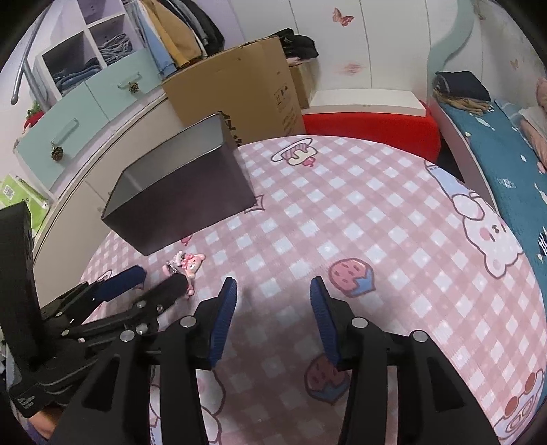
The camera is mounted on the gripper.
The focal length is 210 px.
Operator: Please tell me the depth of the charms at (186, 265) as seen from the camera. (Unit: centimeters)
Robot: Approx. 17.0 cm.
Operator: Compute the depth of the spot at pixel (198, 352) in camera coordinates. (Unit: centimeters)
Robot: Approx. 6.4 cm.
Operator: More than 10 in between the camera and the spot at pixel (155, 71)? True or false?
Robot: True.
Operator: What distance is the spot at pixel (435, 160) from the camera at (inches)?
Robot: Approx. 36.1 in.
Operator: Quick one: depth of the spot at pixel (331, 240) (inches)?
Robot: Approx. 6.0 in.
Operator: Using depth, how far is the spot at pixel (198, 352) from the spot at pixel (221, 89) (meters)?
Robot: Approx. 0.815 m.
